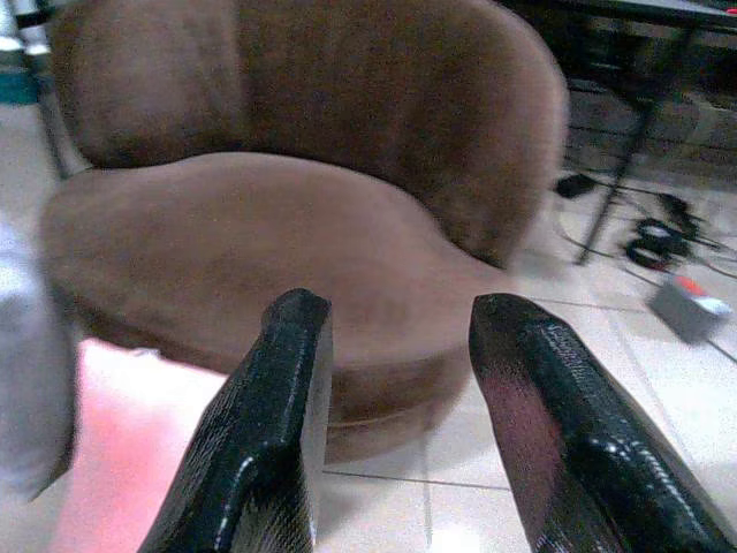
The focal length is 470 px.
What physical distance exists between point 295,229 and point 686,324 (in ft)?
3.638

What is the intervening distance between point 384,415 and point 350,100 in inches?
22.64

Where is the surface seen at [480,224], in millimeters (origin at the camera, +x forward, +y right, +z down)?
(741, 181, -78)

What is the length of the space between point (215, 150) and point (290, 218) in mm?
325

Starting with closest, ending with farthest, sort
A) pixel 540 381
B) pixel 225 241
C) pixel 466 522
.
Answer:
pixel 540 381 < pixel 225 241 < pixel 466 522

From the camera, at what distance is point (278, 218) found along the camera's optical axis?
0.718m

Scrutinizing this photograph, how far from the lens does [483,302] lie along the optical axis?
0.316 ft

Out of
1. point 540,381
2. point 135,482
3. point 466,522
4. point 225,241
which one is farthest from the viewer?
point 466,522

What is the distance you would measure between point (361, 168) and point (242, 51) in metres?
0.311

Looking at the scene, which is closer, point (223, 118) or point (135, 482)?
point (135, 482)

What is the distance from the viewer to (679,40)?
3.502ft

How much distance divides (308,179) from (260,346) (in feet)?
2.650

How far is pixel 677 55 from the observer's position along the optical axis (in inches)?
42.77

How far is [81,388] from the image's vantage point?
1.878 ft

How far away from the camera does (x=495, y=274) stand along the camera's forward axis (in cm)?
76.4

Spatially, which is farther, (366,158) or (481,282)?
(366,158)

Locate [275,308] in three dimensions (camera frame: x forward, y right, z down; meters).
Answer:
(0.083, -0.016, 0.006)

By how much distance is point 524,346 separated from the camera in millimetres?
72

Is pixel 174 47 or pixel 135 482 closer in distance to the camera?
pixel 135 482

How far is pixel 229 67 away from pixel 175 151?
189mm

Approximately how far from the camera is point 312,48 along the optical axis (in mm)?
878

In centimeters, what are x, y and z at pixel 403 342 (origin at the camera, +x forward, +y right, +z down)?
(61.8, 4.9, 9.1)

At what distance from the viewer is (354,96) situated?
88.6 centimetres
